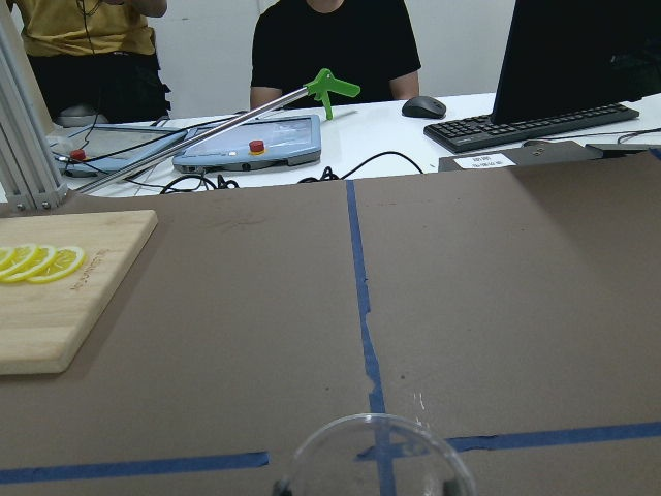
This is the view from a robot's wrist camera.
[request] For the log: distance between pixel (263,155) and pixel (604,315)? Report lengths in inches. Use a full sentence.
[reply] Going straight from pixel (263,155) to pixel (604,315) covers 26.9 inches.
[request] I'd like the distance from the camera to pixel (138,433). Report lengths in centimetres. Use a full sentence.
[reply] The depth of pixel (138,433) is 31.9 centimetres.
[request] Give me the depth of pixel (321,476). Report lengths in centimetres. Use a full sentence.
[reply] Measured from the camera, pixel (321,476) is 26.4 centimetres away.
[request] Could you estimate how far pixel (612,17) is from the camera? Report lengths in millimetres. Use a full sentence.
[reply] From the lens, pixel (612,17) is about 624 millimetres away.
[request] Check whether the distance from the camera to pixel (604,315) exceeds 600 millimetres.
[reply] No.
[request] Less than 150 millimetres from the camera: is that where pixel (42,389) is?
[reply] No.
